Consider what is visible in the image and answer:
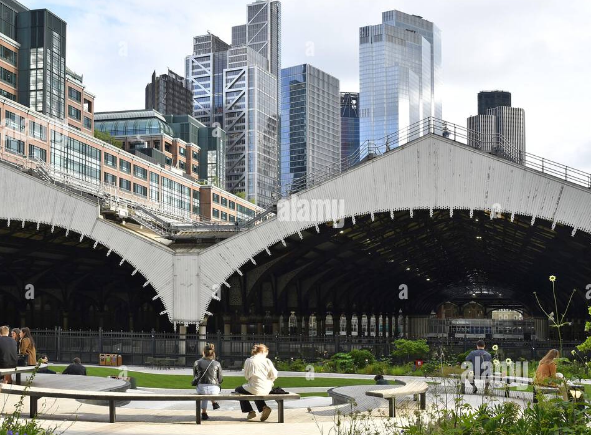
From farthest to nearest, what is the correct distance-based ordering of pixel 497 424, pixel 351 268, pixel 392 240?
1. pixel 351 268
2. pixel 392 240
3. pixel 497 424

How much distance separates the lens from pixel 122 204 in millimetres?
54731

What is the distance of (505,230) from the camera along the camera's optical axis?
4284 cm

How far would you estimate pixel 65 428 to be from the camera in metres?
12.9

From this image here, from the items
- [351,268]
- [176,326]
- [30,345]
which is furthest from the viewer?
[351,268]

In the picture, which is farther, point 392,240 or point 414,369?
point 392,240

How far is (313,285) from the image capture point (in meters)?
55.5

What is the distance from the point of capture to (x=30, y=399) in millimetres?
13257

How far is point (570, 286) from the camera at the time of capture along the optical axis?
6449 cm

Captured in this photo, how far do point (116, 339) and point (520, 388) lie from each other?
72.8 ft

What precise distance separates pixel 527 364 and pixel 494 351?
10.0 ft

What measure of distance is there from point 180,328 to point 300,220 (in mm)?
8638

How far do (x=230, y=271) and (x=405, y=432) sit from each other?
27600mm

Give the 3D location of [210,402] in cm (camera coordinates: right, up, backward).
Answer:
(-212, -463, -1703)

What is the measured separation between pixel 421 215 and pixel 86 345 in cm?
1900

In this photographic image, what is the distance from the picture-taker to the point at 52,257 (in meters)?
51.6

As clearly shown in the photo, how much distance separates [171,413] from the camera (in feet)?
52.4

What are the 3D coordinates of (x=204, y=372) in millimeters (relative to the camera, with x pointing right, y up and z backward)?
(-2031, -3472, -15253)

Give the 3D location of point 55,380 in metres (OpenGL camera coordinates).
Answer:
(-6.57, -4.46, -18.79)

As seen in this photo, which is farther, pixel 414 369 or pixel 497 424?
pixel 414 369

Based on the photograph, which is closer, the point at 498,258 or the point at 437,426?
the point at 437,426

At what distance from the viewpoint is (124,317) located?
217 ft

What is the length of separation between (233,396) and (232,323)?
35.7 meters
